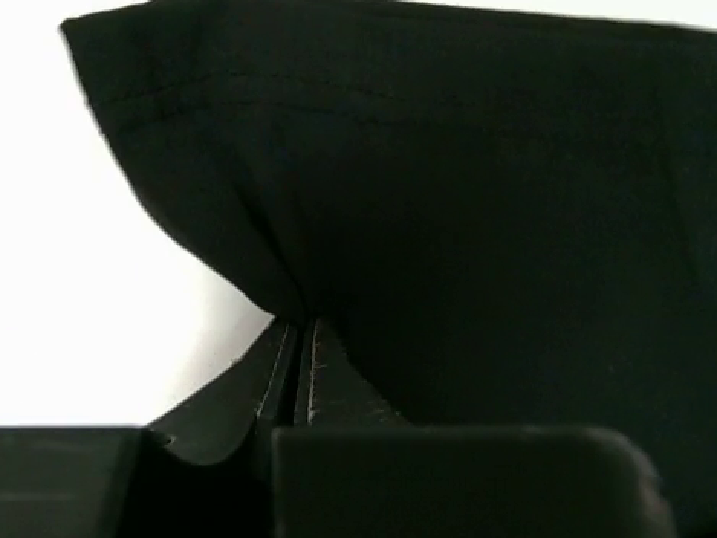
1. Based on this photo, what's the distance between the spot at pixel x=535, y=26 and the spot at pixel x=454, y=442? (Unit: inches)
5 in
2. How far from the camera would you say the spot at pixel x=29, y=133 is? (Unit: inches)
5 in
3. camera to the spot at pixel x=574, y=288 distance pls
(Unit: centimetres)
17 cm
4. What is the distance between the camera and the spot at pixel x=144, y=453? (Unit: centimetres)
4 cm
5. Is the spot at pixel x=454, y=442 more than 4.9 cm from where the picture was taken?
nope
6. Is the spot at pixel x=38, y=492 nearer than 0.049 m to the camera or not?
yep
